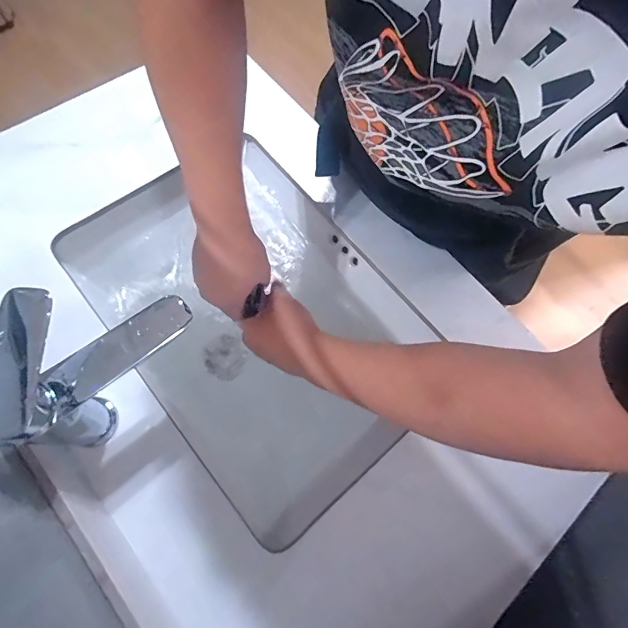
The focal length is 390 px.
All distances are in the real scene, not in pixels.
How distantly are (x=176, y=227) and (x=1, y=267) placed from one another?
220 mm

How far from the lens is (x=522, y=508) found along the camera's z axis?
424mm

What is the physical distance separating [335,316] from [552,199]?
1.106ft

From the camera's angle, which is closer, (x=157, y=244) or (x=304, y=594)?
(x=304, y=594)

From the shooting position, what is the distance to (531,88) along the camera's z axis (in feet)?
0.705

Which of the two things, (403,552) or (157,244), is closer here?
(403,552)

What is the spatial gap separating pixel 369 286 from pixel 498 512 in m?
0.296

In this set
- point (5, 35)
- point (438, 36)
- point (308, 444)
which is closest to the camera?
point (438, 36)

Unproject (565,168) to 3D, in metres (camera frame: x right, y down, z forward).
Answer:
(0.137, -0.080, 0.218)

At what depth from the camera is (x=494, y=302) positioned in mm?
495

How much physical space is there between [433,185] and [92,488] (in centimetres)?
40.8

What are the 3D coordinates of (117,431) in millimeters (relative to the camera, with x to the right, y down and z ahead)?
(-204, 121, 394)

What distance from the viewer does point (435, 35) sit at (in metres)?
0.217

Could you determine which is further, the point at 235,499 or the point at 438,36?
the point at 235,499

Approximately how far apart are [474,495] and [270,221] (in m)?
0.436

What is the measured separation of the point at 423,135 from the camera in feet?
0.947

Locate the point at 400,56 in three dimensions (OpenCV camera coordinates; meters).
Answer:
(0.055, -0.164, 0.246)

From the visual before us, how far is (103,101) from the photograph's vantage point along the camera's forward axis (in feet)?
1.701

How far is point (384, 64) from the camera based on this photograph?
25.8cm

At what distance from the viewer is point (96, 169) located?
20.41 inches

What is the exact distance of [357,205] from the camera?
1.726ft

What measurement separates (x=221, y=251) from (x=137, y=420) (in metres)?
0.196

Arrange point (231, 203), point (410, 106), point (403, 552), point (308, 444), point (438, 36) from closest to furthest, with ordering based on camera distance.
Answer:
point (438, 36)
point (410, 106)
point (231, 203)
point (403, 552)
point (308, 444)
